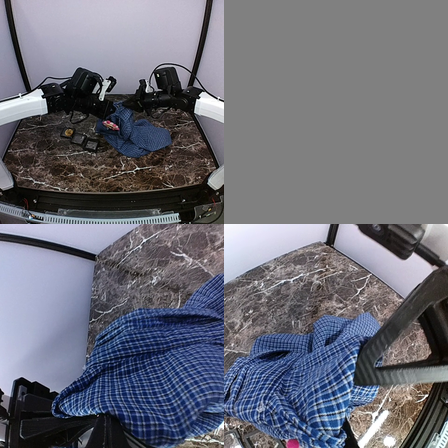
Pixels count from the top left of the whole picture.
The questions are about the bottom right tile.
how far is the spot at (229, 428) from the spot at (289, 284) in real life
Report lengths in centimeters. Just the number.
43.8
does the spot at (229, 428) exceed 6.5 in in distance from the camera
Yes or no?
Yes.
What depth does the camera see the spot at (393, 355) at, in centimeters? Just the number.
43.7
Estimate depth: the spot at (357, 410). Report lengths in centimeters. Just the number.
34.1
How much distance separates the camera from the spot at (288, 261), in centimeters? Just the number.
53.1
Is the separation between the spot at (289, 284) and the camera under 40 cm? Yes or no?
No.
